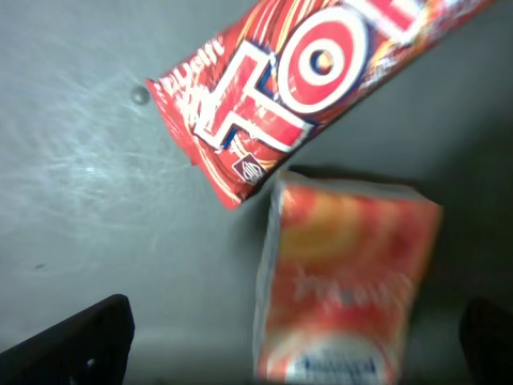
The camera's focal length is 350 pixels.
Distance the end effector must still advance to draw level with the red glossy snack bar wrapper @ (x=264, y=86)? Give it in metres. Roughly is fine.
Roughly 0.05 m.
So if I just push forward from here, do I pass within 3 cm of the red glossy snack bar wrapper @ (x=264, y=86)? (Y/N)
N
